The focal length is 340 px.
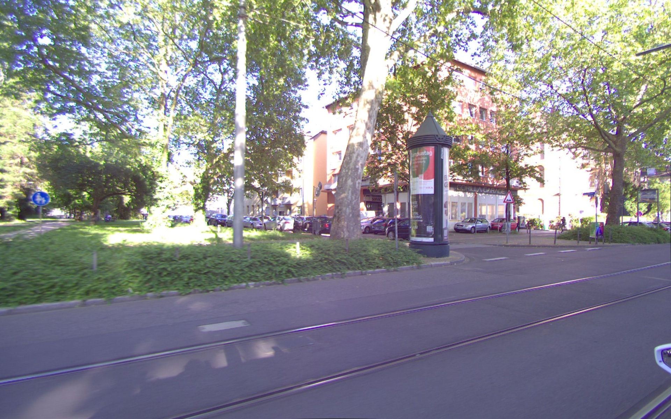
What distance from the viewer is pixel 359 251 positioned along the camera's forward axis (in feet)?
34.1

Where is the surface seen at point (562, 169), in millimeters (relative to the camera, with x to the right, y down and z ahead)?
(30298, -5458, 46435)

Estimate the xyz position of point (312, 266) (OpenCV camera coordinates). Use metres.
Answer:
(-0.66, 1.40, 9.15)

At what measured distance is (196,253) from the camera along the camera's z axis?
26.4 ft

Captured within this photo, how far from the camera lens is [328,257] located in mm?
9580

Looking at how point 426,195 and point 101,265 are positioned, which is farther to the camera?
point 426,195

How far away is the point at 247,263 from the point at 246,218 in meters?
27.2

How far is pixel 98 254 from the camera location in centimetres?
770

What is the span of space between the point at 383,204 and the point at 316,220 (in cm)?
1871

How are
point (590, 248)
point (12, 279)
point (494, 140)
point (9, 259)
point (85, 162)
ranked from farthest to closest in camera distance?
1. point (85, 162)
2. point (494, 140)
3. point (590, 248)
4. point (9, 259)
5. point (12, 279)

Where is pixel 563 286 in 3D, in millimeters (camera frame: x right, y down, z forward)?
(4874, 1544, 7430)

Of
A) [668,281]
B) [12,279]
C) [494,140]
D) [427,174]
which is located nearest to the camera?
[12,279]

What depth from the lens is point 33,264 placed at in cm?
667

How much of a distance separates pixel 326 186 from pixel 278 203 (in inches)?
620

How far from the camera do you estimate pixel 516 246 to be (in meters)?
17.0

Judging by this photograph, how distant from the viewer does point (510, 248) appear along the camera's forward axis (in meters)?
16.0

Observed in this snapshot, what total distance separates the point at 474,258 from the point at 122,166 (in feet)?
124

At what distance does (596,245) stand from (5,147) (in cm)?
5158

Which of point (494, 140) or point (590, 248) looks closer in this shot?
point (590, 248)

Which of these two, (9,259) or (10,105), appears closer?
(9,259)

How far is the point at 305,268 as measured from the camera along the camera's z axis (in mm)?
8993

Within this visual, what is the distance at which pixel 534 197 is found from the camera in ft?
159

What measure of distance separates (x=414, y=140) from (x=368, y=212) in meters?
22.5
